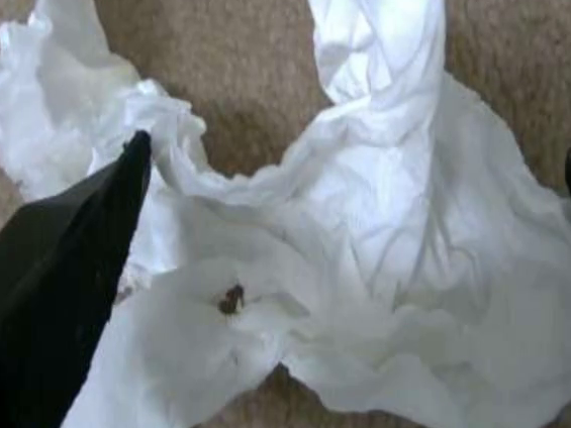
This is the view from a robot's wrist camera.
Q1. please estimate depth for the surface at (90, 414)
A1. The camera sees the surface at (90, 414) at a depth of 124 mm.

Q2. Which is more close to camera, the surface at (295, 102) or the white tissue located at (374, 243)?
A2. The surface at (295, 102) and the white tissue located at (374, 243) differ in depth, and the closer of them is the white tissue located at (374, 243).

Q3. How far does the camera sit from the surface at (304, 215)?
A3. The surface at (304, 215) is at a depth of 115 mm.

Q4. Straight-line distance, the white tissue located at (374, 243) to the surface at (90, 414)?
A4. The white tissue located at (374, 243) and the surface at (90, 414) sit about 75 mm from each other.

Q5. I'd like the distance from the camera to the surface at (443, 326).
A5. Seen from the camera, the surface at (443, 326) lies at a depth of 105 mm.

Q6. Which is closer to where the photo was taken from, the surface at (212, 184) or the surface at (439, 30)?
A6. Of the surface at (212, 184) and the surface at (439, 30), the shallower in depth is the surface at (439, 30).

